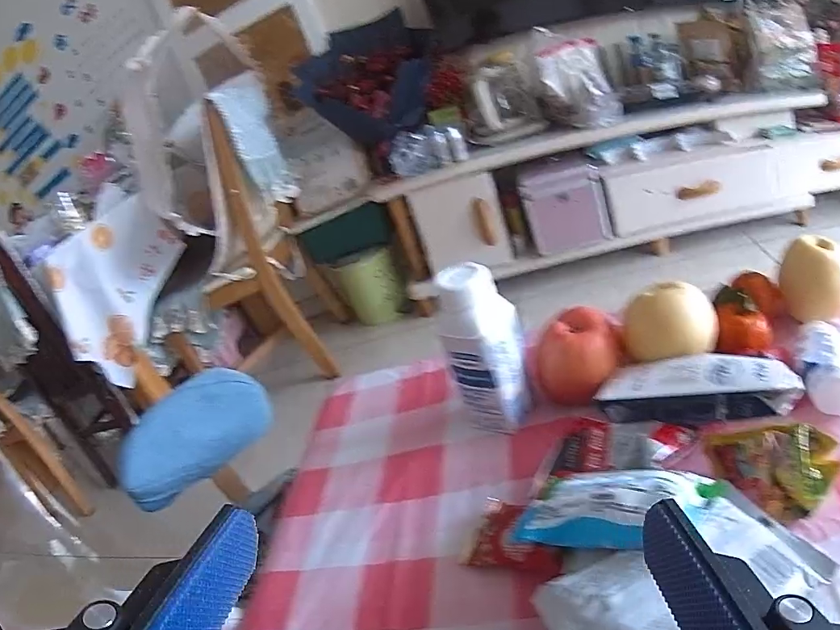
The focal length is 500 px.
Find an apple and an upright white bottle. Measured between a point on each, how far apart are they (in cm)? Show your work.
Apple: pixel (574, 354), depth ~ 37.1 cm
Upright white bottle: pixel (482, 345), depth ~ 35.4 cm
Difference across the image ~ 7.2 cm
Depth difference = 37.1 - 35.4 = 1.7 cm
Total distance = sqrt(difference across the image**2 + depth difference**2) = sqrt(7.2**2 + 1.7**2) = 7.4 cm
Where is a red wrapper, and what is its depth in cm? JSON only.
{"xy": [500, 543], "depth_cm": 29.9}
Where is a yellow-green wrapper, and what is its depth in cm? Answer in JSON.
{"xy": [773, 468], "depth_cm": 25.4}
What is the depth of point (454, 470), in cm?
39.0
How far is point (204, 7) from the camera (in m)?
1.21
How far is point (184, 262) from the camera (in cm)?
128.7
